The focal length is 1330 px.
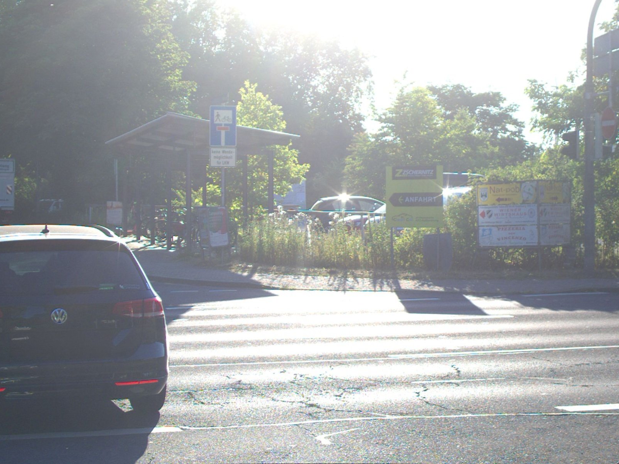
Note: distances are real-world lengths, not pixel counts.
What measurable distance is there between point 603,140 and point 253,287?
717 cm

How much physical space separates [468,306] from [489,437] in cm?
1194

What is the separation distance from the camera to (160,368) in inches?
355

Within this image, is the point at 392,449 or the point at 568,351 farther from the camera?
the point at 568,351

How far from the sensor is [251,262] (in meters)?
31.3

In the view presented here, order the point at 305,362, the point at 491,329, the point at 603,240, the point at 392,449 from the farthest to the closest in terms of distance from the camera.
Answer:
the point at 603,240 > the point at 491,329 > the point at 305,362 > the point at 392,449

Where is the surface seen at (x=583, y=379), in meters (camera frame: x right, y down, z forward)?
(2.63, 1.41, 12.72)

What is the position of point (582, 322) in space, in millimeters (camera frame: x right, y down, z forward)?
(3850, 1264, 18694)

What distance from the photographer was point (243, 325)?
61.0 feet

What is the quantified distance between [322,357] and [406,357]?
0.92 meters

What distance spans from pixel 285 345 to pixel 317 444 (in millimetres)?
6771

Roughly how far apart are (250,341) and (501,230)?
1167 centimetres

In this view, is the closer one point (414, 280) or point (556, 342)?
point (556, 342)

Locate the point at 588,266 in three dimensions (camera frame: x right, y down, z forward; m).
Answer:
(5.84, 0.72, 27.75)

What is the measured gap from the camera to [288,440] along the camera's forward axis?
30.6ft

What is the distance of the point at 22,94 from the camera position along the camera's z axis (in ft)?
215

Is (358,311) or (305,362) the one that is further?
(358,311)

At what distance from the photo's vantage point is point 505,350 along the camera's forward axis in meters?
15.1

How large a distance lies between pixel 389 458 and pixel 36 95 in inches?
2284

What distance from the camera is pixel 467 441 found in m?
9.33

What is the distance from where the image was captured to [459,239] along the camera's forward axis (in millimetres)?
26937

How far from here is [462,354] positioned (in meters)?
14.8

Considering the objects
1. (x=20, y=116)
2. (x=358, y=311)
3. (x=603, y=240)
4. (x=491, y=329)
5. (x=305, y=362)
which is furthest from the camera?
(x=20, y=116)
